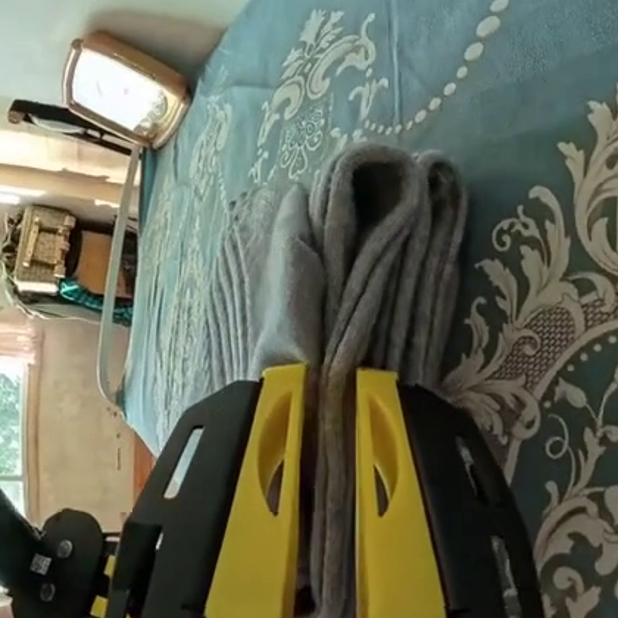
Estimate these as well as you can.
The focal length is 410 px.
How far off is the spot at pixel (x=562, y=121) from whoever took this picture?
a. 191 mm b. 87 mm c. 40 mm d. 18 mm
a.
What's the depth to the spot at pixel (x=561, y=474)?
a. 1531 mm b. 342 mm c. 724 mm d. 162 mm
d.
does the spot at pixel (x=367, y=108) sit further than 600 mm away from the lens
a. No b. Yes
a.
Range to the spot at pixel (x=586, y=261)?
a. 172 mm b. 93 mm
a.
Please compare the spot at pixel (x=136, y=147) and the spot at pixel (x=59, y=471) and say which is nearer to the camera.
a. the spot at pixel (x=59, y=471) b. the spot at pixel (x=136, y=147)
b.
